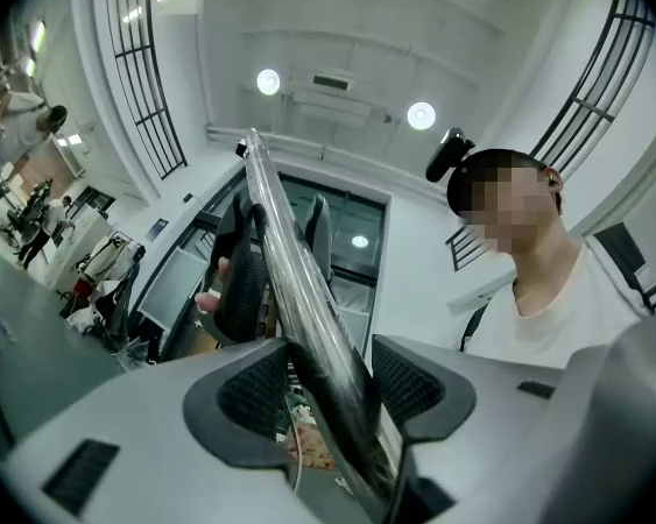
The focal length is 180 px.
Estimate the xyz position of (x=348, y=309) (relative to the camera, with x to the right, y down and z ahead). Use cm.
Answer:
(32.1, 73.4, 268.5)

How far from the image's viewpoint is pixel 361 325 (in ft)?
8.47

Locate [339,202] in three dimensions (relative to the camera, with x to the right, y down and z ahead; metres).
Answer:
(0.263, -1.373, 3.886)

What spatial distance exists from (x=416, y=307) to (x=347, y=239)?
5.885 ft

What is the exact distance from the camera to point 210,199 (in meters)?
3.21

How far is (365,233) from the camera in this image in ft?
11.80

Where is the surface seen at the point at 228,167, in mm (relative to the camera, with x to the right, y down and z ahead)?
(-2278, -2143, 3425)

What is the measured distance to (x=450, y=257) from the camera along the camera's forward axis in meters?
3.03

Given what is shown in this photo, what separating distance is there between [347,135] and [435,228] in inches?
113.85

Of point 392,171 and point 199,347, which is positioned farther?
point 392,171

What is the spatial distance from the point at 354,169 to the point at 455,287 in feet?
10.53

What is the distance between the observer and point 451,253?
3081mm

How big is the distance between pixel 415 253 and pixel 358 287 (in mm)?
1202

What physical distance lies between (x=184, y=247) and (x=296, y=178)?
2845 millimetres

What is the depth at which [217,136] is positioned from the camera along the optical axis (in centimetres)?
358.0

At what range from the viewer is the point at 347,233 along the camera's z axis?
3.53m

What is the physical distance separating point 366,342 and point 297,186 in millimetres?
3546

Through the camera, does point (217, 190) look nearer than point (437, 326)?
No

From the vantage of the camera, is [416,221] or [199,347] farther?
[416,221]

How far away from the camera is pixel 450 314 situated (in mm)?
2459

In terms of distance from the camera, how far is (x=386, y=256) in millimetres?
2845
